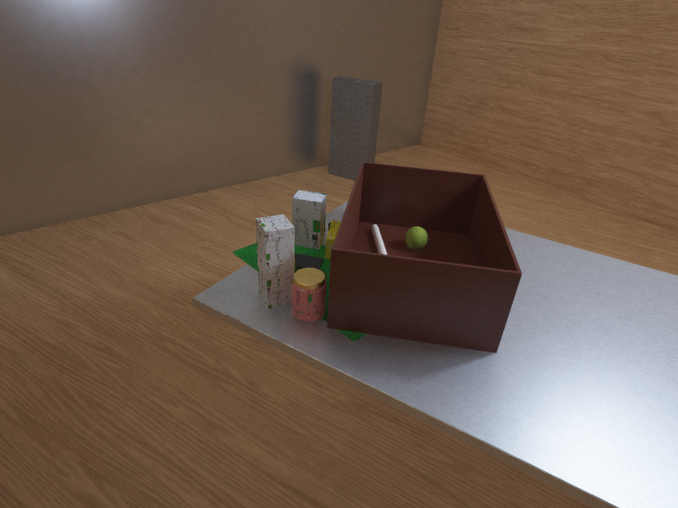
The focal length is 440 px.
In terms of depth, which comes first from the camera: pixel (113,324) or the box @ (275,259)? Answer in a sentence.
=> Comparing pixel (113,324) and the box @ (275,259), the smaller distance from the camera belongs to the box @ (275,259).
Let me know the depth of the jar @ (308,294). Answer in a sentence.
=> Seen from the camera, the jar @ (308,294) lies at a depth of 1024 mm.
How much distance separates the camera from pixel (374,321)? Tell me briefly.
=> The distance from the camera to pixel (374,321) is 1024 mm.
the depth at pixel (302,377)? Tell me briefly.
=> The camera is separated from pixel (302,377) by 2010 mm.
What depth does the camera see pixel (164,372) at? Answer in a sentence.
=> The distance from the camera to pixel (164,372) comes out to 1990 mm.
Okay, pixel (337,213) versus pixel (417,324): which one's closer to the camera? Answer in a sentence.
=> Comparing pixel (337,213) with pixel (417,324), the nearer to the camera is pixel (417,324).
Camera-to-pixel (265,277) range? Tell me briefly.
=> The camera is separated from pixel (265,277) by 1070 mm.
